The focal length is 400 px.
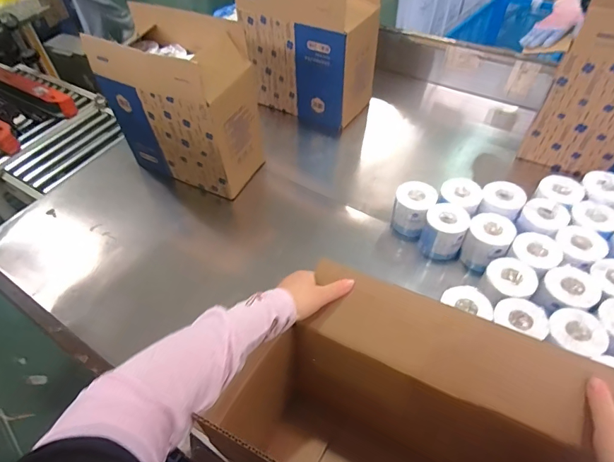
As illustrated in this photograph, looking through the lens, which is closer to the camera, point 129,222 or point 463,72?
point 129,222

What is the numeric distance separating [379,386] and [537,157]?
0.934m

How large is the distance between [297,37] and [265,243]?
660 millimetres

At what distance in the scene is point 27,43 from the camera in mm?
2046

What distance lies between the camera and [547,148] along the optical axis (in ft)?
4.132

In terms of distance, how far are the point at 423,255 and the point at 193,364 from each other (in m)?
0.812

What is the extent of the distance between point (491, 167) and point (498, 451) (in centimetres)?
97.6

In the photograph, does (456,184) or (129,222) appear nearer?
(456,184)

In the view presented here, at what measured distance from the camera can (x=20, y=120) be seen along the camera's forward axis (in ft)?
6.426

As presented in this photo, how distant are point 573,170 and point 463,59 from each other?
0.550 m

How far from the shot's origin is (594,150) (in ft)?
3.943

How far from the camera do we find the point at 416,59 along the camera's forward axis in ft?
5.794

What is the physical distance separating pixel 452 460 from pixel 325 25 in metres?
1.158

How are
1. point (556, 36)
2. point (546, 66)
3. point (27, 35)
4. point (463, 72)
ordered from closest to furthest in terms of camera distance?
point (556, 36) < point (546, 66) < point (463, 72) < point (27, 35)

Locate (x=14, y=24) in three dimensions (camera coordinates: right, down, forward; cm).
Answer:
(-128.3, -89.9, 171.1)

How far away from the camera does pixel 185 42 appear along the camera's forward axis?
120.2 centimetres

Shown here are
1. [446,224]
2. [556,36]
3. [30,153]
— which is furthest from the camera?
[30,153]

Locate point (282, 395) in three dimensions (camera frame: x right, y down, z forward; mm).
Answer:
(-52, 340, 797)

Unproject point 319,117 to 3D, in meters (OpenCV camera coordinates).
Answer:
(0.038, -0.405, 1.469)

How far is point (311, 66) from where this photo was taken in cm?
134.6

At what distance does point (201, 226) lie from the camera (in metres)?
1.361

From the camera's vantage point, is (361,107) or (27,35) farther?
(27,35)

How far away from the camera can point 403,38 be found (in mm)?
1625
